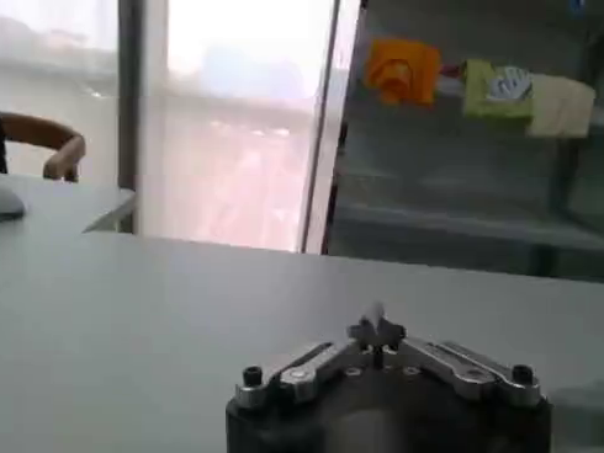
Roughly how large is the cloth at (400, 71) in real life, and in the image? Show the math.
True size ≈ 17.0 cm
Endpoints: (366, 67), (435, 77)
Apparent size = √((435 − 366)² + (77 − 67)²) = 70 px
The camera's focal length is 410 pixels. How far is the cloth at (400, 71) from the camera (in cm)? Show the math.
Distance = focal length × true size ÷ apparent size = 410 × 17.0 ÷ 70 = 99.6 cm
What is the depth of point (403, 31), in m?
1.34
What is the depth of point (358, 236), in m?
1.47
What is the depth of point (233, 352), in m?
0.32
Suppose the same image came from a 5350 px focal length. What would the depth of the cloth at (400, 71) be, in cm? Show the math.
Distance = focal length × true size ÷ apparent size = 5350 × 17.0 ÷ 70 = 1299.3 cm
